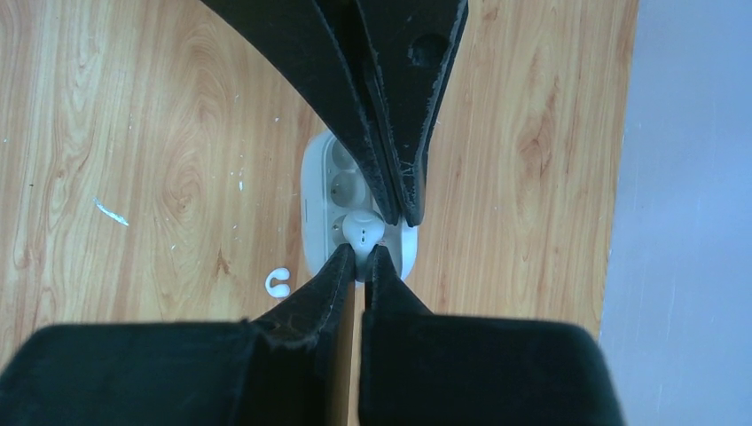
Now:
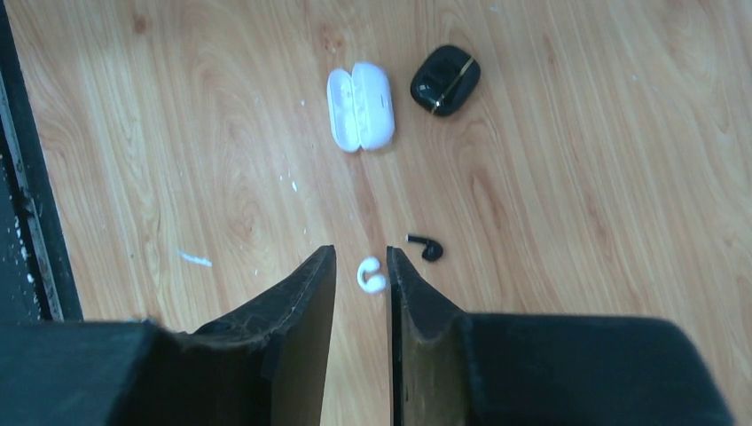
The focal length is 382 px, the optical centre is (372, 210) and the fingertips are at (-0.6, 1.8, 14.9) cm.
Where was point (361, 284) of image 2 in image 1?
[267, 287]
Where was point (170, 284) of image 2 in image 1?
[70, 229]
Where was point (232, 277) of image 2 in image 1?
[146, 244]
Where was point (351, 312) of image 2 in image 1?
[248, 307]
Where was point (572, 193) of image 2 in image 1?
[436, 269]
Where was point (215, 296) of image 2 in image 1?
[118, 256]
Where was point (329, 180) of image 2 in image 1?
[273, 192]
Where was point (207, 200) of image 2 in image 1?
[148, 163]
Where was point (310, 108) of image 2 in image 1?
[281, 128]
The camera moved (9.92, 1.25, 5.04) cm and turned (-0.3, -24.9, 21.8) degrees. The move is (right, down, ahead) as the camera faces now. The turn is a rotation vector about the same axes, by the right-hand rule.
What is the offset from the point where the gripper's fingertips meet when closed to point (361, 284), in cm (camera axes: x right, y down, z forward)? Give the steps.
Same point in image 1: (267, 287)
Lens distortion: small
Without the rotation = (267, 287) rotated by (0.3, 24.9, -21.8) degrees = (468, 286)
Disparity in x = 468 - 361 = 107 px
Pixels from centre = 468 - 372 = 96 px
Depth = (focal length × move right - pixels from centre × move ahead) / disparity = (382 × 9.92 - 96 × 5.04) / 107 = (3789.44 - 483.84) / 107 = 3305.6 / 107 = 30.9 cm
Right of the camera = (x - centre x) × depth / focal length = (361 - 372) × 30.9 / 382 = -0.9 cm
Down from the camera = (y - centre y) × depth / focal length = (284 - 210) × 30.9 / 382 = 6.0 cm
From the fingertips = (right, down, depth) - fingertips = (-0.9, 6.0, 30.9) - (-0.6, 1.8, 14.9) = (-0.3, 4.2, 16.0) cm
Between the fingers? no
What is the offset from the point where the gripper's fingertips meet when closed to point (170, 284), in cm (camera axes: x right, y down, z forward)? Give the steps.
Same point in image 1: (70, 229)
Lens distortion: small
Without the rotation = (70, 229) rotated by (0.3, 24.9, -21.8) degrees = (299, 286)
Disparity in x = 299 - 170 = 129 px
Pixels from centre = 299 - 372 = -73 px
Depth = (focal length × move right - pixels from centre × move ahead) / disparity = (382 × 9.92 - (-73) × 5.04) / 129 = (3789.44 - (-367.92)) / 129 = 4157.36 / 129 = 32.2 cm
Right of the camera = (x - centre x) × depth / focal length = (170 - 372) × 32.2 / 382 = -17.0 cm
Down from the camera = (y - centre y) × depth / focal length = (284 - 210) × 32.2 / 382 = 6.2 cm
From the fingertips = (right, down, depth) - fingertips = (-17.0, 6.2, 32.2) - (-0.6, 1.8, 14.9) = (-16.4, 4.4, 17.3) cm
Between the fingers? no
